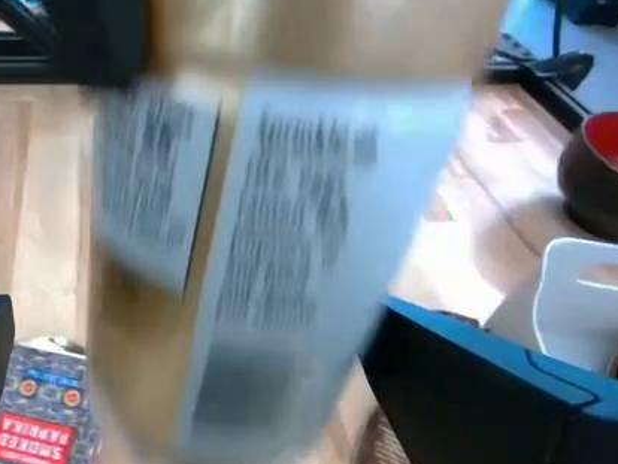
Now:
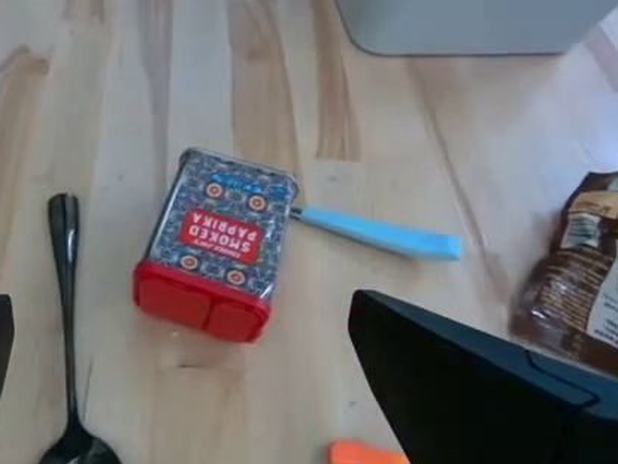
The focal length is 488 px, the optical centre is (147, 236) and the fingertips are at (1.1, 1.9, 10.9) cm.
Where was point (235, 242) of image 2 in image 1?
[45, 448]
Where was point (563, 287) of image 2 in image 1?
[395, 444]
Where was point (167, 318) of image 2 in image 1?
out of view
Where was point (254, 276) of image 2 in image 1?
out of view
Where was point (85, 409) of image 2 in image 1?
out of view
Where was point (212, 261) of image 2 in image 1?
out of view
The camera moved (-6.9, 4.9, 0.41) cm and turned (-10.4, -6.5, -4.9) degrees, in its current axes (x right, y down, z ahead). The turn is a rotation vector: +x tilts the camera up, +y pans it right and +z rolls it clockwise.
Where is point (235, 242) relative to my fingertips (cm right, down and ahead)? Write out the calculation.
Same point in image 1: (45, 448)
Lens distortion: small
With the camera's turn undone = (45, 448) rotated by (10.4, 6.5, 4.9) degrees = (93, 340)
Parallax in x = 93 - 235 = -142 px
Pixels from centre = 93 - 147 = -54 px
Depth = (focal length * move right - pixels from centre * move ahead) / parallax = (488 * (-6.9) - (-54) * 0.41) / (-142) = (-3367.2 - (-22.14)) / (-142) = -3345.06 / (-142) = 23.6 cm
Right of the camera = (x - centre x) * depth / focal length = (235 - 147) * 23.6 / 488 = 4.3 cm
Down from the camera = (y - centre y) * depth / focal length = (242 - 236) * 23.6 / 488 = 0.3 cm
From the fingertips = (right, down, depth) - fingertips = (4.3, 0.3, 23.6) - (1.1, 1.9, 10.9) = (3.2, -1.6, 12.7) cm
Between the fingers? no
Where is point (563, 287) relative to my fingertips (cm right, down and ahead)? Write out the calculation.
Same point in image 1: (395, 444)
Lens distortion: small
With the camera's turn undone = (395, 444) rotated by (10.4, 6.5, 4.9) degrees = (435, 378)
Parallax in x = 435 - 563 = -128 px
Pixels from centre = 435 - 147 = 288 px
Depth = (focal length * move right - pixels from centre * move ahead) / parallax = (488 * (-6.9) - 288 * 0.41) / (-128) = (-3367.2 - 118.08) / (-128) = -3485.28 / (-128) = 27.2 cm
Right of the camera: about 23.6 cm
Down from the camera: about 2.9 cm
From the fingertips = (right, down, depth) - fingertips = (23.6, 2.9, 27.2) - (1.1, 1.9, 10.9) = (22.5, 1.0, 16.3) cm
Between the fingers? no
